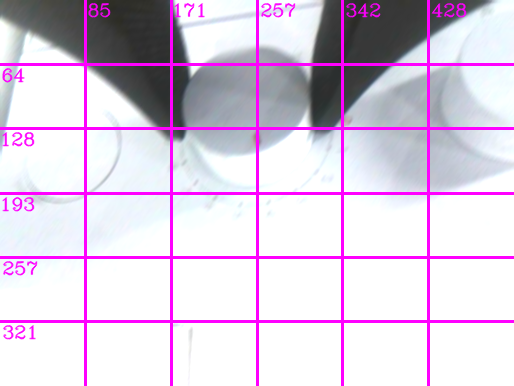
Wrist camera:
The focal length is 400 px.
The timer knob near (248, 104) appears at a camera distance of 11 cm.
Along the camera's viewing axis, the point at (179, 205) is 12 cm out.
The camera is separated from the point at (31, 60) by 15 cm.
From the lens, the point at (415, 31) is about 7 cm away.
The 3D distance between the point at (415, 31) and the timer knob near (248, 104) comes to 5 cm.
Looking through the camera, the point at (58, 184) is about 13 cm away.
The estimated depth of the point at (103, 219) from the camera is 12 cm.
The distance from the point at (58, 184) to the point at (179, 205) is 4 cm.
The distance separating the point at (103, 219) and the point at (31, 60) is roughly 7 cm.
